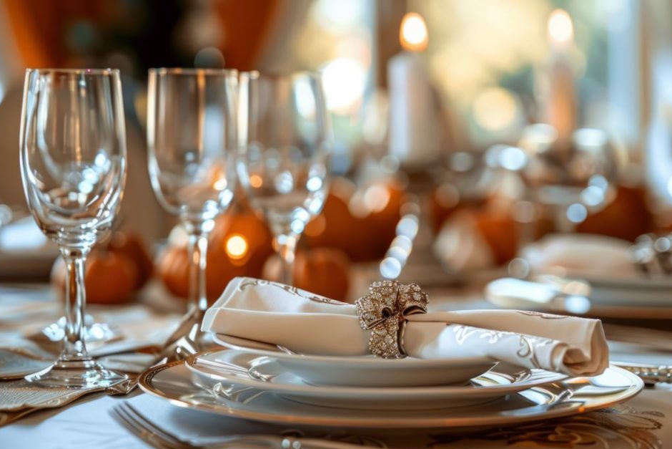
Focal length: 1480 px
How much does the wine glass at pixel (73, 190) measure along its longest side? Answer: 7.7 in
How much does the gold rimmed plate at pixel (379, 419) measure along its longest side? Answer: 10.6 in
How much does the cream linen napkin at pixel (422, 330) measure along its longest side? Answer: 8.9 in
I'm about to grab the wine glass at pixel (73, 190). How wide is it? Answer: 2.4 in
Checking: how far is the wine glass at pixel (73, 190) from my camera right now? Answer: 36.1 in
